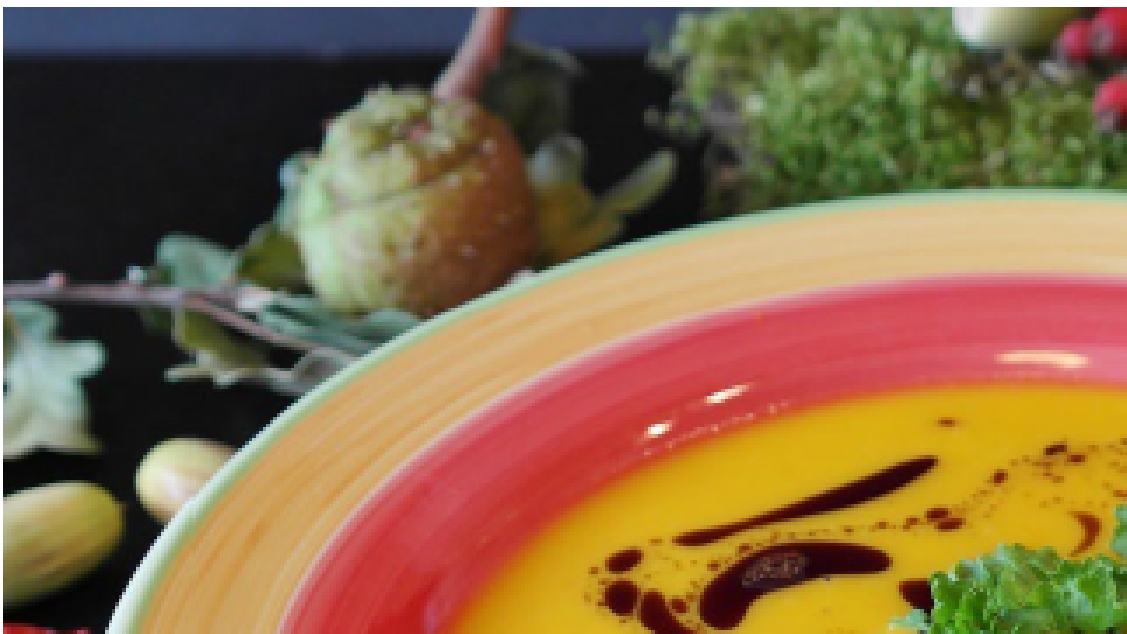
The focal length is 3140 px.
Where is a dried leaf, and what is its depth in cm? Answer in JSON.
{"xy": [271, 376], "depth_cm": 57.9}
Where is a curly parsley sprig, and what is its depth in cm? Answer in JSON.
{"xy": [1065, 632], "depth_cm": 45.6}
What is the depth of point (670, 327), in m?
0.54
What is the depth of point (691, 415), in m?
0.53
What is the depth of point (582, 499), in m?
0.52
